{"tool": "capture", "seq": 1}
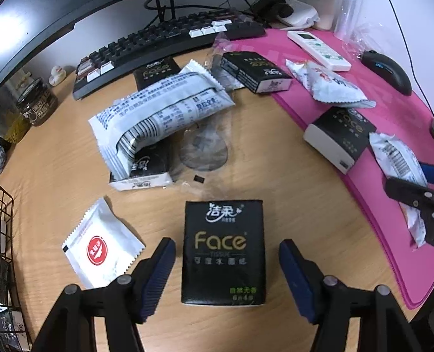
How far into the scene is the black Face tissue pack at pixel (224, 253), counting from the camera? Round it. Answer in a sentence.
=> Along the camera's viewing axis, the black Face tissue pack at pixel (224, 253) is 4 in out.
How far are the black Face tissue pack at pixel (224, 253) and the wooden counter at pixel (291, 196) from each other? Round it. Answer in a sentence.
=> The estimated distance from the wooden counter at pixel (291, 196) to the black Face tissue pack at pixel (224, 253) is 3 in.
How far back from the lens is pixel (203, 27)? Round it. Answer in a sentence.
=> By my estimate, pixel (203, 27) is 9 in from the camera.
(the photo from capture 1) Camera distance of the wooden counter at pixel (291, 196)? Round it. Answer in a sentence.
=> The wooden counter at pixel (291, 196) has a depth from the camera of 5 in.
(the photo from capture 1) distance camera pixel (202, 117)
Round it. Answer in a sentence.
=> Pixel (202, 117) appears at a camera distance of 6 in.
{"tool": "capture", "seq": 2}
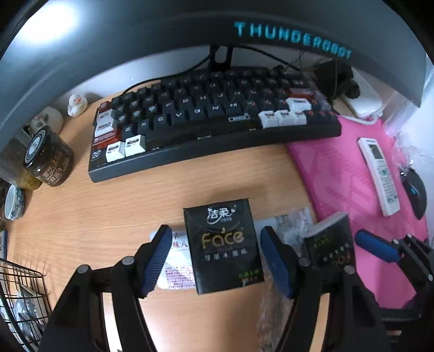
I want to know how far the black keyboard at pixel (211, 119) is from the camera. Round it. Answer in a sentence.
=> The range from the camera to the black keyboard at pixel (211, 119) is 6 in.
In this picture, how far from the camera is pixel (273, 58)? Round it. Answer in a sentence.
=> Pixel (273, 58) lies at roughly 8 in from the camera.
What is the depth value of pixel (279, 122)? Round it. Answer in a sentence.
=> Pixel (279, 122) appears at a camera distance of 6 in.
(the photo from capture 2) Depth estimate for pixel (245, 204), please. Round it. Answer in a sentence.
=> Seen from the camera, pixel (245, 204) lies at a depth of 5 in.
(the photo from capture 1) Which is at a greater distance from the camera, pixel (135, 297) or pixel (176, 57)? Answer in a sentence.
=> Comparing pixel (176, 57) and pixel (135, 297), the more distant object is pixel (176, 57).
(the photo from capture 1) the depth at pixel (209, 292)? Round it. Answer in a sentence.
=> The distance from the camera to pixel (209, 292) comes out to 4 in.
